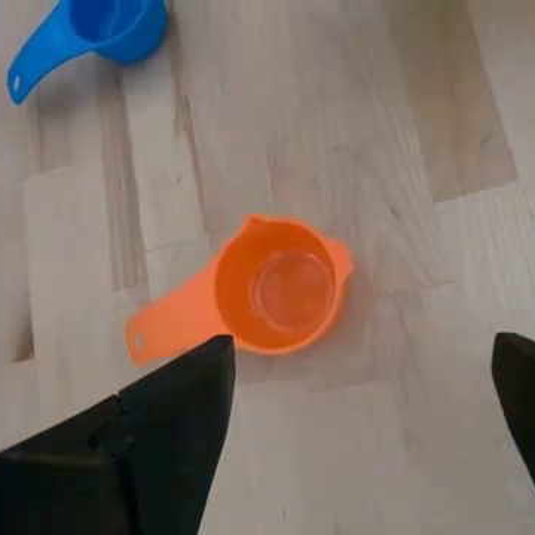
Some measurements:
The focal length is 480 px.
<question>Of the handle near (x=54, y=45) or the measuring cup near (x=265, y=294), which would a right-moving sweep hit last?</question>
<answer>the measuring cup</answer>
<question>Looking at this photo, which side of the measuring cup holds the handle, left or right?</question>
<answer>left</answer>
<question>Which has less clearance from the photo's bottom edge, the measuring cup or the handle?</question>
<answer>the measuring cup</answer>
